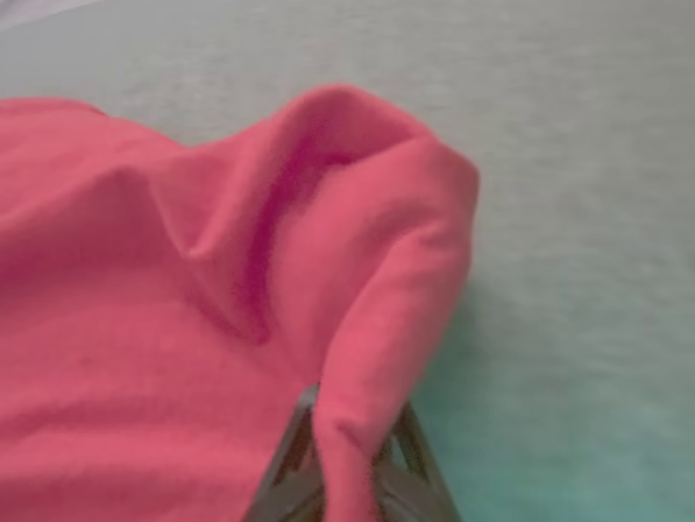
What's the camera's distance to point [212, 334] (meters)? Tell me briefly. The depth is 0.112 m.
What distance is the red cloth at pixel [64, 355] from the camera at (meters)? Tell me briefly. That's 0.110 m.
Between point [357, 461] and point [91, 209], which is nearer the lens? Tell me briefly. Looks like point [357, 461].
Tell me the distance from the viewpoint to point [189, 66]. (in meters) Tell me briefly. That's 0.217 m.
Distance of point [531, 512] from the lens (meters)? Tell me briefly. 0.089 m.
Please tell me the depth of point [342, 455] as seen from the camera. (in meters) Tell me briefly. Depth: 0.078 m.
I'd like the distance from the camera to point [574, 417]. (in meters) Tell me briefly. Roughly 0.098 m from the viewpoint.
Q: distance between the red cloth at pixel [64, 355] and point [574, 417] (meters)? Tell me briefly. Around 0.097 m, point to point.
